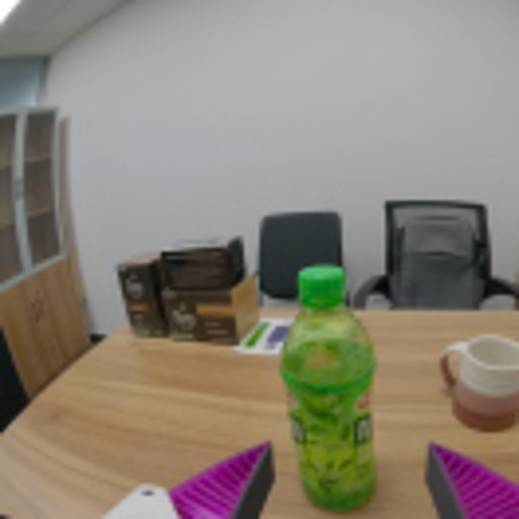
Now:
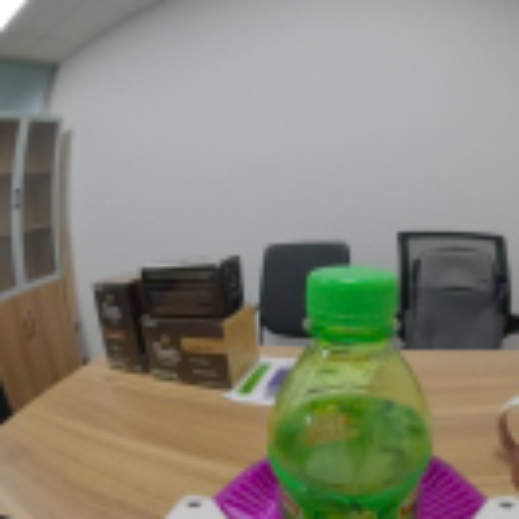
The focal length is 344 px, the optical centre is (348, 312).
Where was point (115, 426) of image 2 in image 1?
[146, 380]
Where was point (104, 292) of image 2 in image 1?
[127, 272]
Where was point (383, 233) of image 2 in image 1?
[373, 202]
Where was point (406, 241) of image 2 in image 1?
[392, 210]
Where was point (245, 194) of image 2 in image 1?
[241, 168]
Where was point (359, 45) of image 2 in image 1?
[348, 24]
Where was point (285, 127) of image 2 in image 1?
[277, 104]
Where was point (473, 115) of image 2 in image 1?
[459, 90]
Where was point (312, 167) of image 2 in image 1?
[304, 141]
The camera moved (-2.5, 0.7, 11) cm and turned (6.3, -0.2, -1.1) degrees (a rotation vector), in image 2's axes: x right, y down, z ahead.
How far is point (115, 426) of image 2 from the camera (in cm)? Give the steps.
Same point in image 1: (146, 380)
Lens distortion: too large to triangulate
Estimated depth ≈ 32.9 cm
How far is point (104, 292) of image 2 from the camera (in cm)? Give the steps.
Same point in image 1: (127, 272)
Lens distortion: too large to triangulate
Estimated depth ≈ 43.1 cm
